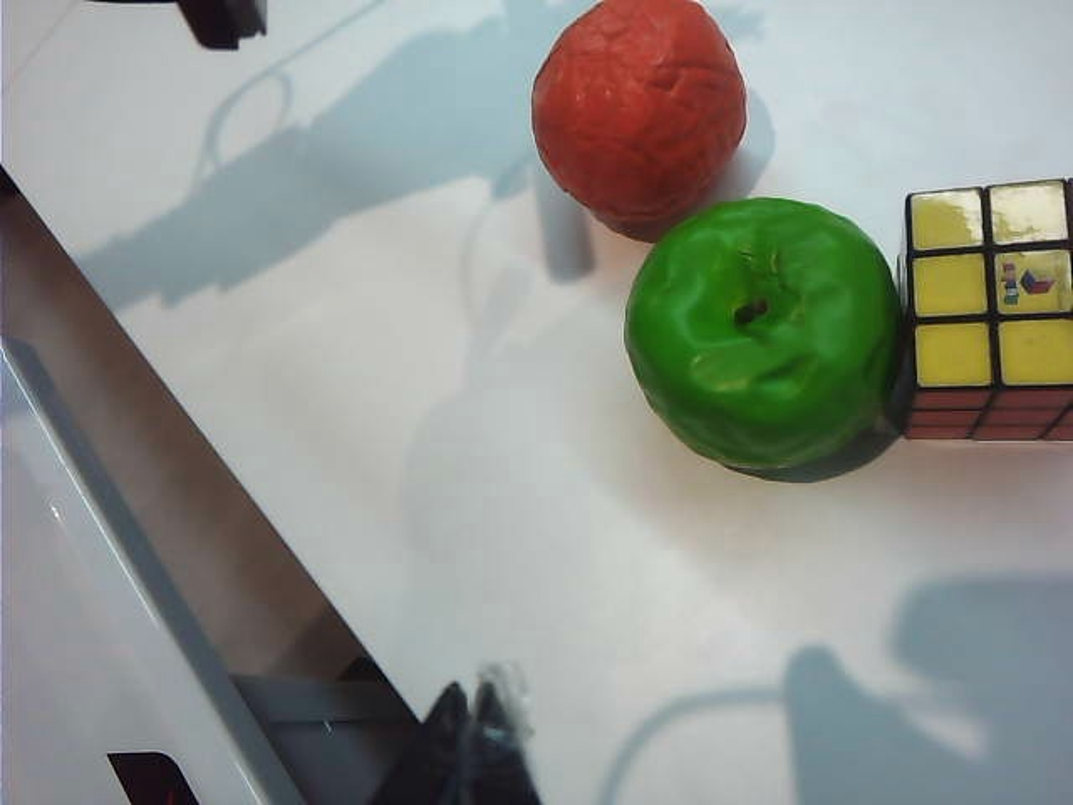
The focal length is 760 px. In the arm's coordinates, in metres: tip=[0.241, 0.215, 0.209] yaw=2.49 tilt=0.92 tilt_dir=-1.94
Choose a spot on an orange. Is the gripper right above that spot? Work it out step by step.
Orange: pixel (641, 109)
Where the gripper would land: (705, 676)
Error right in the picture ≈ 0.000 m
Error up in the picture ≈ 0.167 m
Picture right, in the arm's axes = (cos(yaw), sin(yaw)) = (cos(2.49), sin(2.49)) = (-0.795, 0.606)
Picture up, in the arm's axes = (-sin(yaw), cos(yaw)) = (-0.606, -0.795)
Move = error right * picture right + error up * picture up = 0.000 * (-0.795, 0.606) + 0.167 * (-0.606, -0.795) = (-0.101, -0.133) m
Target = tip + move = (0.241, 0.215) + (-0.101, -0.133) = (0.140, 0.082) m
Distance to move = sqrt((-0.101)^2 + (-0.133)^2) = 0.167 m
Lined up (within 0.02 m)? 0.167 >= 0.02, so no
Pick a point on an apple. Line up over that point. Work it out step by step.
Apple: pixel (765, 327)
Where the gripper would land: (705, 676)
Error right in the picture ≈ 0.032 m
Error up in the picture ≈ 0.088 m
Picture right, in the arm's axes = (cos(yaw), sin(yaw)) = (cos(2.49), sin(2.49)) = (-0.795, 0.606)
Picture up, in the arm's axes = (-sin(yaw), cos(yaw)) = (-0.606, -0.795)
Move = error right * picture right + error up * picture up = 0.032 * (-0.795, 0.606) + 0.088 * (-0.606, -0.795) = (-0.079, -0.051) m
Target = tip + move = (0.241, 0.215) + (-0.079, -0.051) = (0.162, 0.164) m
Distance to move = sqrt((-0.079)^2 + (-0.051)^2) = 0.094 m
Lined up already (within 0.02 m)? 0.094 >= 0.02, so no
